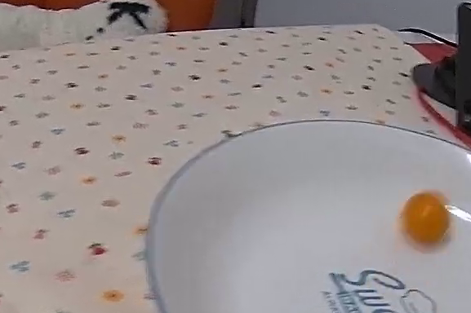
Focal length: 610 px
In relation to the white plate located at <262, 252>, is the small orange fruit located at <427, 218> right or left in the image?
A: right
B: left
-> A
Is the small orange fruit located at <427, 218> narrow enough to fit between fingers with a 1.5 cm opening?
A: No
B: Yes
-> A
